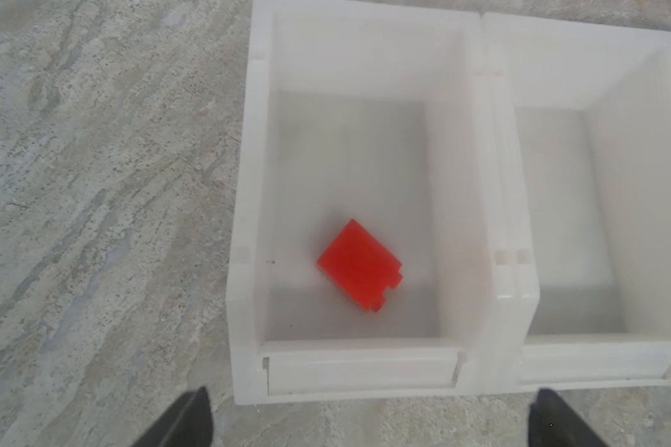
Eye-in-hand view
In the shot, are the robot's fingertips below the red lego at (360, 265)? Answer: yes
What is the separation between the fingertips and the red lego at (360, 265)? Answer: ~145 millimetres
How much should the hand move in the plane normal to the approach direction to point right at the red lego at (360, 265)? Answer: left: 3 millimetres; down: 65 millimetres
